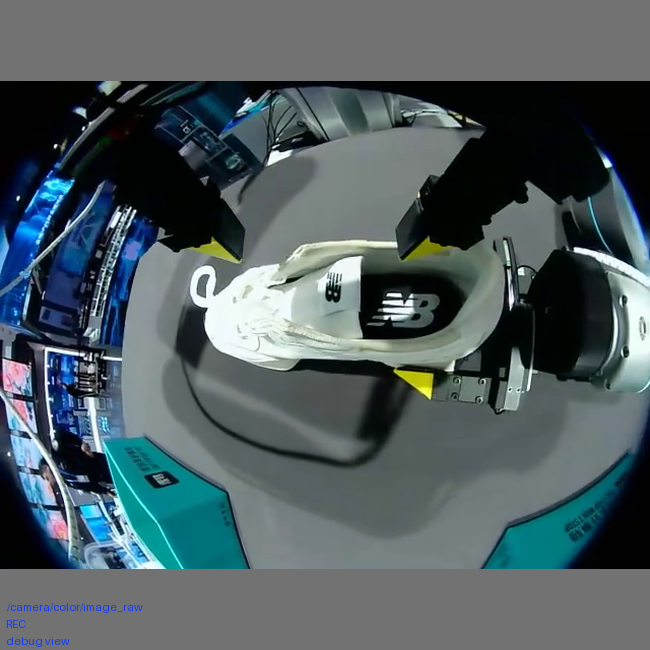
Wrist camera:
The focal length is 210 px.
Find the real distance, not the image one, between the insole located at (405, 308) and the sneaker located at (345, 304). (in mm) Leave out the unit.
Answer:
66
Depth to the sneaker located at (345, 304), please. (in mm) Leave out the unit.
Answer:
123
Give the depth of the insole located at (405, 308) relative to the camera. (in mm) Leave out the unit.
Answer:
162
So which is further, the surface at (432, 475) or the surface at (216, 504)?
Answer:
surface at (216, 504)
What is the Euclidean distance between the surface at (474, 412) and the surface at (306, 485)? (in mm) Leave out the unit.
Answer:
201
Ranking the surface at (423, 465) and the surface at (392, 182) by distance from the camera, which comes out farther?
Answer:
surface at (392, 182)
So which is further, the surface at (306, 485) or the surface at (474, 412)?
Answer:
surface at (306, 485)
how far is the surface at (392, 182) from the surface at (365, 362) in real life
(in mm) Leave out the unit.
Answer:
237
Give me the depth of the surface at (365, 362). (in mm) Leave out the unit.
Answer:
208
